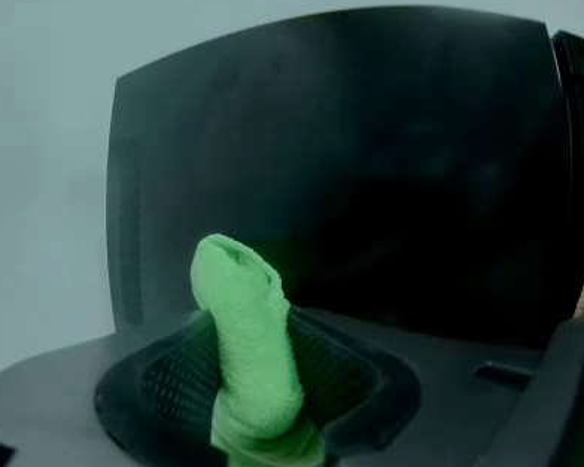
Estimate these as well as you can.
From the camera's point of view, is the spot at pixel [255, 351] or the spot at pixel [228, 183] farther away? -> the spot at pixel [228, 183]
Which of the two, the cloth at pixel [251, 333] or the spot at pixel [194, 173], is further from the camera? -> the spot at pixel [194, 173]
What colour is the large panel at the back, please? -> Black or very dark grey
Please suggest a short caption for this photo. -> Green cloth before a dark panel
how far between the cloth at pixel [251, 333] and the spot at pixel [388, 116] -> 118 mm
What's the distance to the spot at pixel [388, 116] from the camera position? -> 98 mm
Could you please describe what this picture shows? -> A soft green cloth stands up from a dark, mesh-like holder on a grey surface, with a large dark panel behind it and a pale background.
